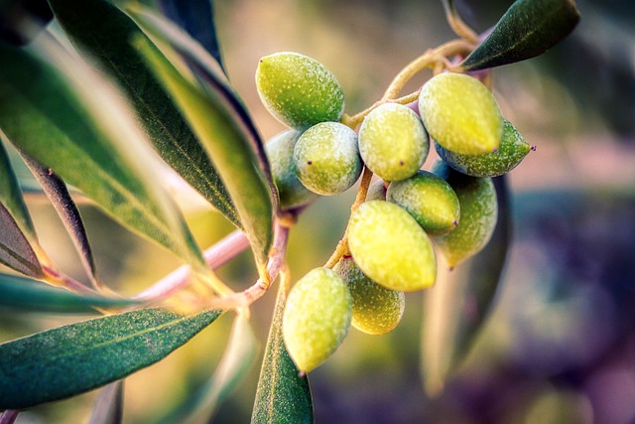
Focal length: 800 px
The real width of the olive cluster at pixel [390, 202] is roughly 51 mm.
The longest visible dimension of the olive leaf at pixel [224, 149] is 53 mm.
In this photo, of the olive leaf at pixel [224, 149] and the olive cluster at pixel [390, 202], the more distant one is the olive cluster.
The picture puts the unripe olive at pixel [469, 214] at a depth of 191 mm.
